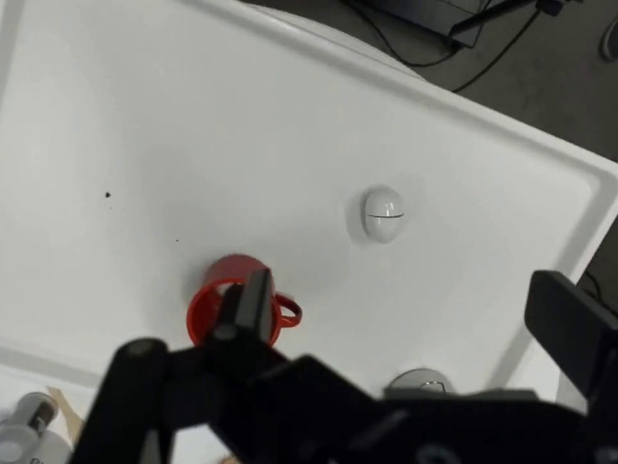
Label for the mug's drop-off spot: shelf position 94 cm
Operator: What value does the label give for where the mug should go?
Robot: 94 cm
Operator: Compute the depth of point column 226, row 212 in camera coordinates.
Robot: 20.0 inches.
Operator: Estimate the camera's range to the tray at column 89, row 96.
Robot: 18.6 inches.
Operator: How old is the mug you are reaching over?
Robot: I can't tell the mug's age from a photo.
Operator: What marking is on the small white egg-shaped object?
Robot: It has a thin dark line running across its middle.
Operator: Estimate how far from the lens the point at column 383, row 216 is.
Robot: 20.3 inches.
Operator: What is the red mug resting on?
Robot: The red mug is resting on the white tray-like surface.
